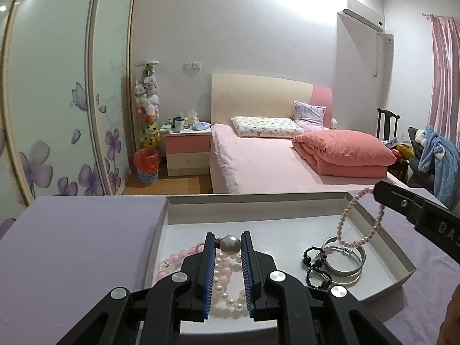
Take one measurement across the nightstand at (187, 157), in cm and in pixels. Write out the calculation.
True size ~ 45.7 cm
Edge pixels: (186, 129), (188, 175)
Size in pixels = sqrt((188 - 186)**2 + (175 - 129)**2) = 46 px
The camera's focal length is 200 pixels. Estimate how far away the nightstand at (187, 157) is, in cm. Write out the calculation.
Depth = focal length * true size / size in pixels = 200 * 45.7 / 46 = 198.7 cm
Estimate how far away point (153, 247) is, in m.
0.210
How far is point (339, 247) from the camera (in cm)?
25.2
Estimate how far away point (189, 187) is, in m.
1.822
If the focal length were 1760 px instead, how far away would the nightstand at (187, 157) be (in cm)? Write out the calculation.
Depth = focal length * true size / size in pixels = 1760 * 45.7 / 46 = 1748.5 cm
